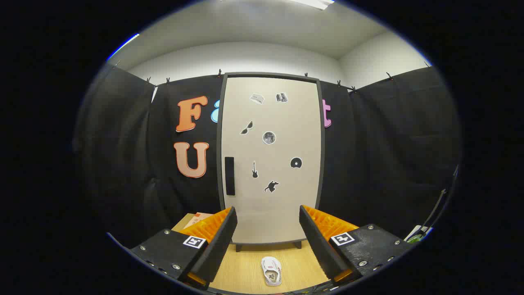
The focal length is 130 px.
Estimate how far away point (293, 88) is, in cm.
43.1
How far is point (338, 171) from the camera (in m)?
1.060
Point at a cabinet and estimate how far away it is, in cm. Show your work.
Location: (271, 164)
Edges: (217, 159), (324, 159)
Apparent size = 324 - 217 = 107 px
Physical size ≈ 37.2 cm
Depth = focal length · physical size / apparent size = 130 · 37.2 / 107 = 45.2 cm
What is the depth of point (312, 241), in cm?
8.9
